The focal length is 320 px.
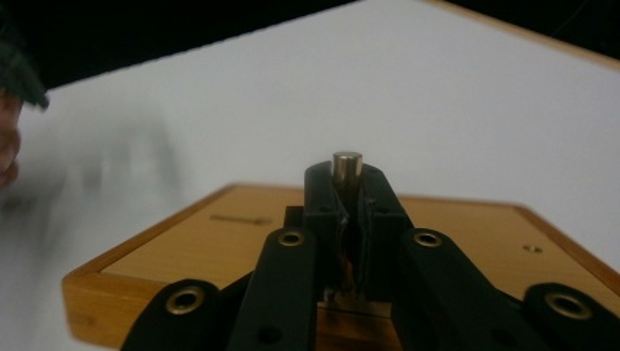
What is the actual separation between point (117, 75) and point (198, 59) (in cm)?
9.6

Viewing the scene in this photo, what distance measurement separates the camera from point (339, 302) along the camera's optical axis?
0.263 ft

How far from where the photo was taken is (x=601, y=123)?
23.3 cm

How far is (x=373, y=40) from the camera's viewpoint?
0.37 metres

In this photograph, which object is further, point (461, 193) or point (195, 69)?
point (195, 69)

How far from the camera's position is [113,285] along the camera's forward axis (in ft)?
0.25

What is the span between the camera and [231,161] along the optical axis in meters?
0.24

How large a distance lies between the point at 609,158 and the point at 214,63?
1.207 ft

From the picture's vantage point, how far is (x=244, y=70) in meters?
0.35

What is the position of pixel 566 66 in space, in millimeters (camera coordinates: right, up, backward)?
(239, 101, -293)

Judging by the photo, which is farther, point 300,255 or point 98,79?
point 98,79

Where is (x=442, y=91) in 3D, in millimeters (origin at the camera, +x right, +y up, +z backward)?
(119, 75, -283)

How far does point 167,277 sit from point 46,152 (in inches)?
10.92

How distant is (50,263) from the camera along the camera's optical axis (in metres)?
0.20

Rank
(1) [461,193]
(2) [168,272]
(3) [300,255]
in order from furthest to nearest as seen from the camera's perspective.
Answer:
(1) [461,193]
(2) [168,272]
(3) [300,255]

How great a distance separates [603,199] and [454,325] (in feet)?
0.68

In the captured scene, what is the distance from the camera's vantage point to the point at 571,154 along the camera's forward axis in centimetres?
21.4

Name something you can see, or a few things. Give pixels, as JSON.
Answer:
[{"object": "metal peg", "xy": [348, 165]}]
